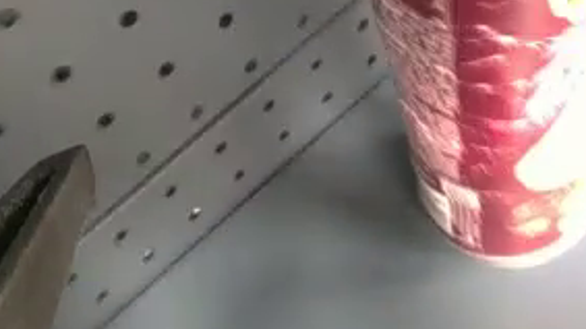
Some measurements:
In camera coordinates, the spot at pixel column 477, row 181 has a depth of 20 centimetres.
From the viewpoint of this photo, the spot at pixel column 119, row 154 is 23 centimetres away.
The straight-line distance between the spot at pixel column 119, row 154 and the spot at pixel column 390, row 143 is 12 centimetres.
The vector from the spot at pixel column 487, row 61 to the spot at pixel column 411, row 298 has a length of 14 centimetres.
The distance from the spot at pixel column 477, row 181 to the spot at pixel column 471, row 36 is 7 centimetres.
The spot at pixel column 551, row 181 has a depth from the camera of 20 centimetres.
